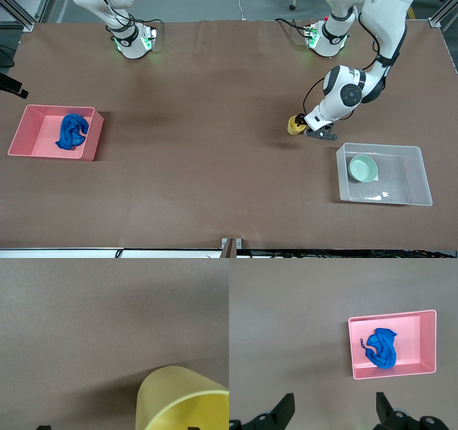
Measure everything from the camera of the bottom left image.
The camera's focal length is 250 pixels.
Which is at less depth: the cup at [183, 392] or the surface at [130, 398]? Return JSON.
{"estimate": "cup at [183, 392]"}

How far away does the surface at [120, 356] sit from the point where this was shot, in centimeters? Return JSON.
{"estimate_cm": 19.8}

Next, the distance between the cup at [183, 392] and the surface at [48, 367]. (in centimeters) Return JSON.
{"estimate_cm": 11.5}

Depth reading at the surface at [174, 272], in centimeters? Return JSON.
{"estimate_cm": 18.7}

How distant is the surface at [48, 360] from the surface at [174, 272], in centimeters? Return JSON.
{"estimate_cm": 12.0}

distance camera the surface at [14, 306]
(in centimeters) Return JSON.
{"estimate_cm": 19.1}

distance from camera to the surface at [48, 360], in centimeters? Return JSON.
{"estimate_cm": 19.8}

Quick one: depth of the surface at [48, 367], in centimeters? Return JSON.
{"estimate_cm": 19.9}

